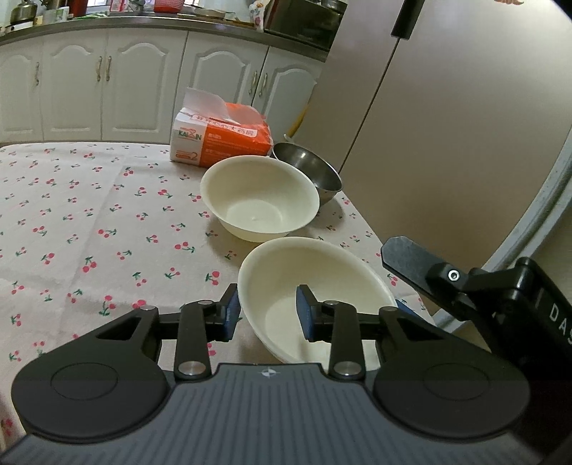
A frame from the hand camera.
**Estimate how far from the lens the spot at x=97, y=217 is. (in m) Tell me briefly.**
Depth: 0.197 m.

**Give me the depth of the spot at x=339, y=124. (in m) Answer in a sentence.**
The spot at x=339, y=124 sits about 0.706 m away.

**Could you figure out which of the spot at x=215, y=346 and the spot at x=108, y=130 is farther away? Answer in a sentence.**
The spot at x=108, y=130 sits farther back.

